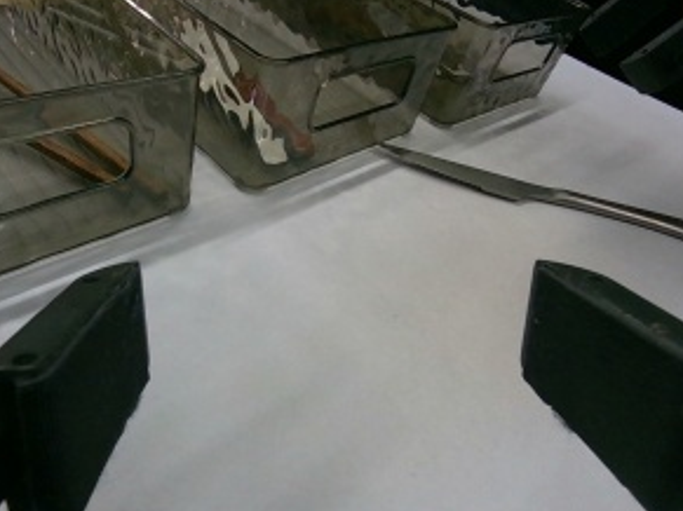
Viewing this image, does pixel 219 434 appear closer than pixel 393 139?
Yes

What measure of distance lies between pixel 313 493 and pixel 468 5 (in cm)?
45.9

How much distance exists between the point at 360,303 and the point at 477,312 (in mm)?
60

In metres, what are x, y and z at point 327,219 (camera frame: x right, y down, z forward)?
(-0.008, -0.020, 0.275)

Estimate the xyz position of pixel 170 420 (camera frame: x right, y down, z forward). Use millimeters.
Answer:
(-60, 58, 174)

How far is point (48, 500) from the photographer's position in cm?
6.3

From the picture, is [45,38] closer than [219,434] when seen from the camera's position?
No

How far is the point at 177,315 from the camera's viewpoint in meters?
0.206

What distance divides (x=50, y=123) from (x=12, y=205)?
0.252 ft

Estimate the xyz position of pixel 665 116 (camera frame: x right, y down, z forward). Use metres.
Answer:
(0.303, -0.132, 0.506)

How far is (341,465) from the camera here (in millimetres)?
180

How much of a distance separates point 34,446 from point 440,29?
0.989 ft

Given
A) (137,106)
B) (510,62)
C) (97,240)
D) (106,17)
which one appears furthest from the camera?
(510,62)

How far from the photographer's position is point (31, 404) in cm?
5.8

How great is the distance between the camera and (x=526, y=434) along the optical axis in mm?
211

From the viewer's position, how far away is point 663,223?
13.75 inches

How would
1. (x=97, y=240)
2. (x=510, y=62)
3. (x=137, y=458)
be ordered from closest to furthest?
(x=137, y=458) < (x=97, y=240) < (x=510, y=62)

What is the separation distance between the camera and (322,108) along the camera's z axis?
0.287m

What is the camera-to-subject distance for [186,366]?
19.1 centimetres

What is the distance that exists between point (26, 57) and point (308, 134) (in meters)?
0.199

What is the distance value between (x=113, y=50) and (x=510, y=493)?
0.273 meters

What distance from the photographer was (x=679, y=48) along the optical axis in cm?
25.9

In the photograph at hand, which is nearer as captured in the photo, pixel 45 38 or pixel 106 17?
pixel 106 17
